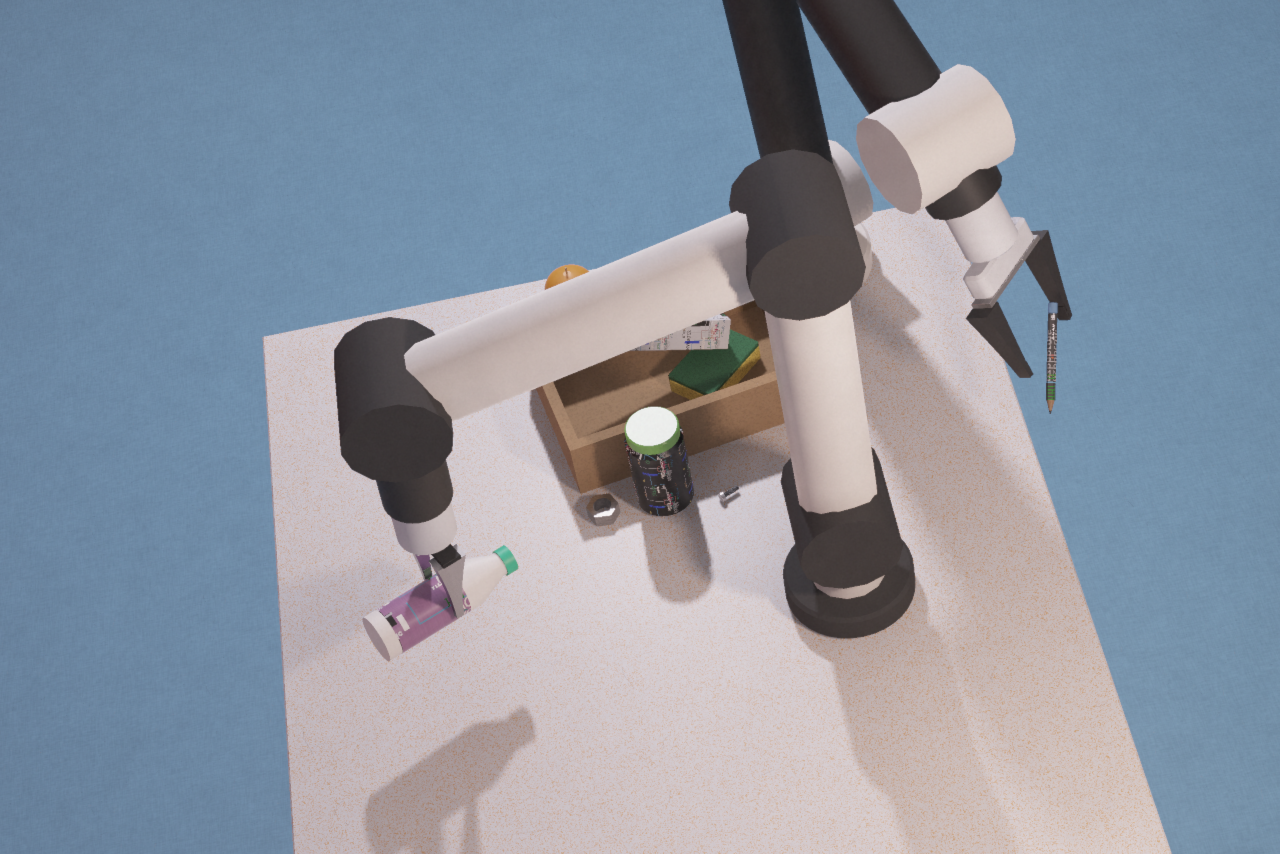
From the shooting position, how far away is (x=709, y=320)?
2892mm

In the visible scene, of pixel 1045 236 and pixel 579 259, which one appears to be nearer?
pixel 1045 236

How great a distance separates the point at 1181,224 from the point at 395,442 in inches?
86.14

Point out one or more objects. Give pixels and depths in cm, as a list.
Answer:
- pencil [1051, 354]: 262.5 cm
- sponge [714, 367]: 291.9 cm

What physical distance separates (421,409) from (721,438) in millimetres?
615

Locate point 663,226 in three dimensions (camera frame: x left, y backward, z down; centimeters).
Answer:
(-4.1, -437.1, -34.8)

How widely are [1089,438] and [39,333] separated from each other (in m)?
1.831

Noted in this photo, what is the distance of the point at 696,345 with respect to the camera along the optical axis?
289.8 centimetres

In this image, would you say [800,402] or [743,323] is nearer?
[800,402]

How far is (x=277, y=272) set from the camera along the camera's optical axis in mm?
4432

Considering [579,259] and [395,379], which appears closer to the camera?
[395,379]

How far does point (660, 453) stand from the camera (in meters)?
2.742

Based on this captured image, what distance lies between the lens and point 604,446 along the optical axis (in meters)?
2.818

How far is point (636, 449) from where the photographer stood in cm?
274.1

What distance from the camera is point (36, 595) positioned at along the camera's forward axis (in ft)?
13.163

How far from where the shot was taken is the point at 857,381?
96.38 inches

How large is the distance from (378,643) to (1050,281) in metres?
0.793

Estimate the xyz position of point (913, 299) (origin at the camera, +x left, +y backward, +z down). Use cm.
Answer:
(-32.5, -298.9, -15.1)
